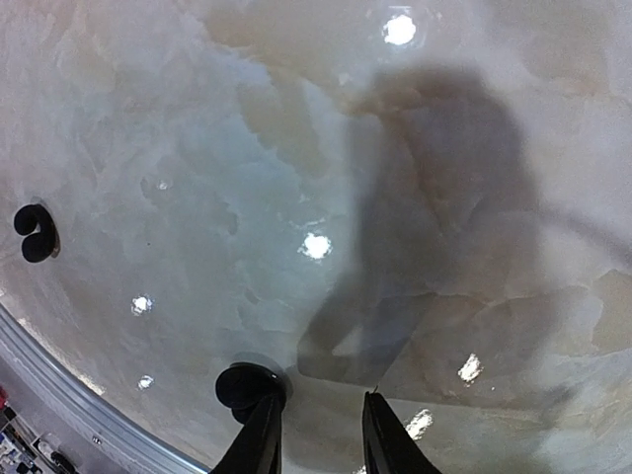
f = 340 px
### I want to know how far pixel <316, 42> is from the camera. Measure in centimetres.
6.6 centimetres.

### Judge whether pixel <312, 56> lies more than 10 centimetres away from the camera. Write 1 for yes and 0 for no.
0

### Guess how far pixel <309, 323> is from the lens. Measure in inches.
Somewhere near 3.8 inches.

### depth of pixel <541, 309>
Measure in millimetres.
That's 74 millimetres.

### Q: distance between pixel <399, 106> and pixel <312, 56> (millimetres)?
22 millimetres

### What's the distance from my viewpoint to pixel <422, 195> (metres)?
0.073 metres or so.

